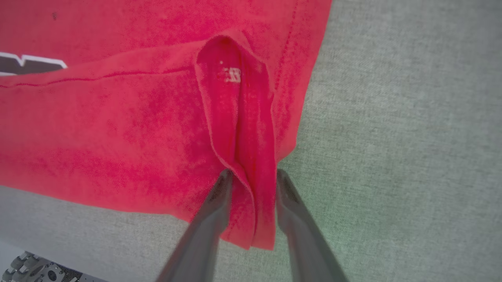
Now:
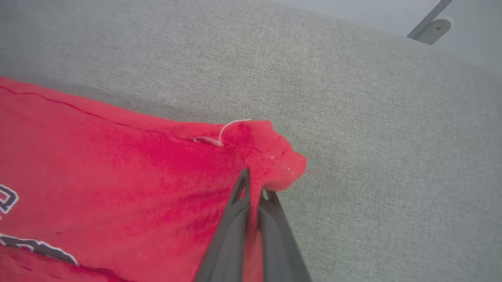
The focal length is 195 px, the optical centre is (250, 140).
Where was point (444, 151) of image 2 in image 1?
out of view
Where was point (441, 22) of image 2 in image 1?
out of view
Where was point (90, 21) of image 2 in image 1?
out of view
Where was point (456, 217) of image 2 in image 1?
out of view
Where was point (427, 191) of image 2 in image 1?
out of view
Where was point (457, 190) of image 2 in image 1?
out of view
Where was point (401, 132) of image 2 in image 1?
out of view
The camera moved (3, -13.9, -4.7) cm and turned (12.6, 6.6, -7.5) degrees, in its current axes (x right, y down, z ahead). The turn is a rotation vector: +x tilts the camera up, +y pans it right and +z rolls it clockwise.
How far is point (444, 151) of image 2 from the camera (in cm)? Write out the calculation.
In image 1: out of view, so can't triangulate
Estimated depth ≈ 19.5 cm
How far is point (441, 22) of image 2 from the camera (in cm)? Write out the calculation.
In image 1: out of view, so can't triangulate
Estimated depth ≈ 39.5 cm
